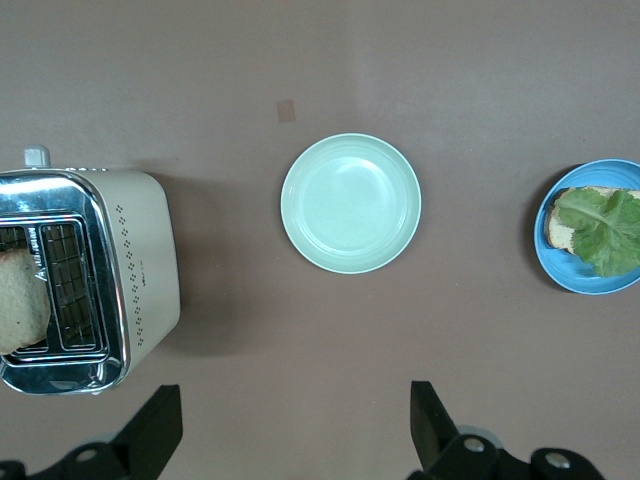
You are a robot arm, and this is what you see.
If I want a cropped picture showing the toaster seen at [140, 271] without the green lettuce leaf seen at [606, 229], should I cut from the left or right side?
Right.
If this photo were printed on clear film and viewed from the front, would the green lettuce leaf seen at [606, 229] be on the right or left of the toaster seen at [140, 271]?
Right.
